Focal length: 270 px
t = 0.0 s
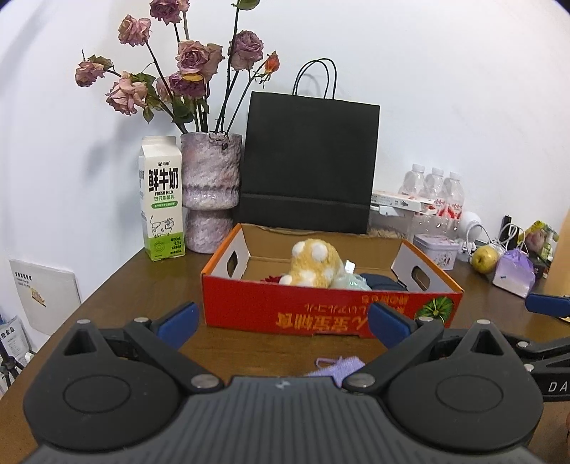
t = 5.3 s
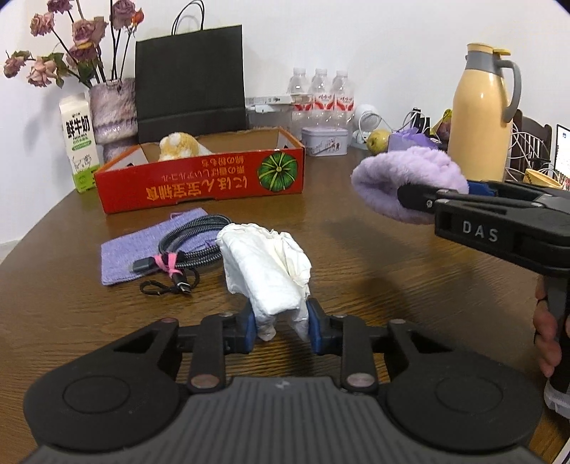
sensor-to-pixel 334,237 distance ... 29 centimeters.
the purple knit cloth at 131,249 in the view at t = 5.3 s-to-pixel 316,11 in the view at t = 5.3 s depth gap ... 27 centimeters.
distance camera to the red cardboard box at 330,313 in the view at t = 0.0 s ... 29 centimeters.
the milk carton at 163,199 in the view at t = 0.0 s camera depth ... 45 centimeters.
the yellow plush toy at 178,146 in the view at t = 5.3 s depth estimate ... 37 centimeters.
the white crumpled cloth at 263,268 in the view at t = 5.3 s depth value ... 13 centimeters.
